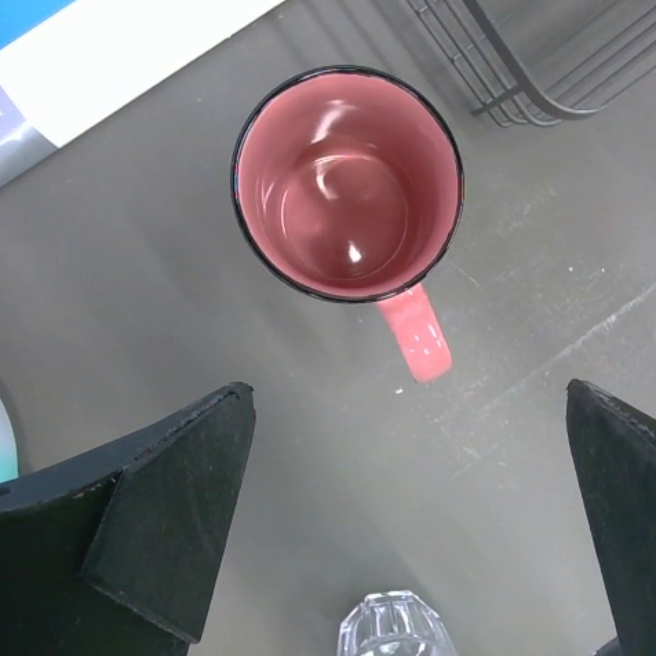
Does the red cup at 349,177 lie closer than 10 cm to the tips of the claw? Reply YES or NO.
NO
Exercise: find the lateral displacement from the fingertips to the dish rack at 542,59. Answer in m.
Right 0.080 m
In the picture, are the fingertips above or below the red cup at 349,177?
Below
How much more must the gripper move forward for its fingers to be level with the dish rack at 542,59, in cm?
Around 24.9 cm
